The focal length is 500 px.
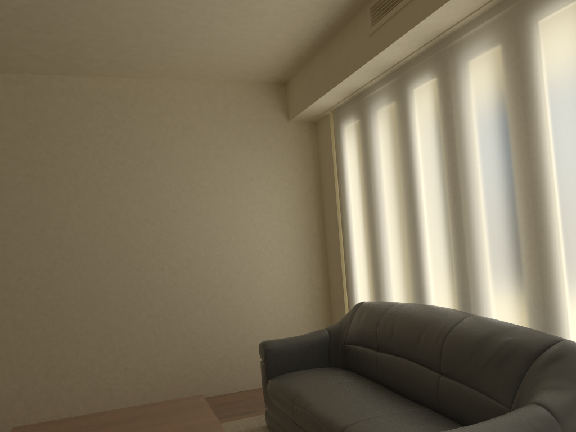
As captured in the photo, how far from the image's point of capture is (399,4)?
10.1 ft

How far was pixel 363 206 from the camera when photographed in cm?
427

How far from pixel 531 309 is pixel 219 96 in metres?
3.42

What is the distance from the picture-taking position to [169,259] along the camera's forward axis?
4.61 meters

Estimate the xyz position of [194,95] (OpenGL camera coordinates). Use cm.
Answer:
(-89, 115, -479)

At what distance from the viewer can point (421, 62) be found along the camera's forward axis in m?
3.38

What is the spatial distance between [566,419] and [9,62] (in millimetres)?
4436

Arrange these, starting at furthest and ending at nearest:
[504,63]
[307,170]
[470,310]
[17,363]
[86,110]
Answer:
[307,170] → [86,110] → [17,363] → [470,310] → [504,63]

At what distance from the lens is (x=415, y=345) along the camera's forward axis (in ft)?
9.48

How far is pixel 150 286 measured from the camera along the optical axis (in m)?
4.54

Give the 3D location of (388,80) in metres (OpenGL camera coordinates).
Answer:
(0.76, 1.03, -3.79)

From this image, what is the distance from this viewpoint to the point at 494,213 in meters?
2.82

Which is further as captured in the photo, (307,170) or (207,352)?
(307,170)

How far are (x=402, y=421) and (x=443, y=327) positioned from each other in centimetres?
57

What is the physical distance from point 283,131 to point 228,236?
1.20m

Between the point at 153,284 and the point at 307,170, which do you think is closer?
the point at 153,284

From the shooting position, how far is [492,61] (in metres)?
2.77

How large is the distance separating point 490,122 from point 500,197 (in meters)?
0.42

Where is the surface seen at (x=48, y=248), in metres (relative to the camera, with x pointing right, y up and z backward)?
(-2.06, -0.28, -4.28)

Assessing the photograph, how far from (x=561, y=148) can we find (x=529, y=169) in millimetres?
217

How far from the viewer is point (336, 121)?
185 inches

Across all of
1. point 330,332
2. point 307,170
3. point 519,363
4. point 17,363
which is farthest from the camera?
point 307,170
